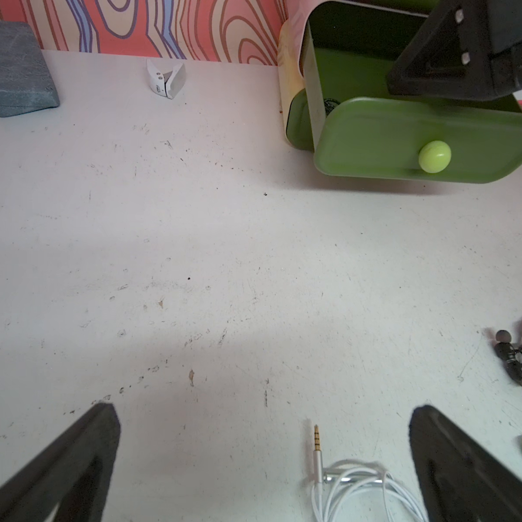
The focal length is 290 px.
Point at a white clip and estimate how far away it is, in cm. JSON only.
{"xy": [166, 82], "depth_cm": 39.5}
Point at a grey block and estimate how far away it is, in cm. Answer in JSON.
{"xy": [4, 49], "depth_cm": 35.2}
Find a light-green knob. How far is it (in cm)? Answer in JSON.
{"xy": [436, 153], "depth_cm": 23.6}
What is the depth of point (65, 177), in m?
0.301
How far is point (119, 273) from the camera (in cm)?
25.0
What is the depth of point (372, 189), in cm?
35.9
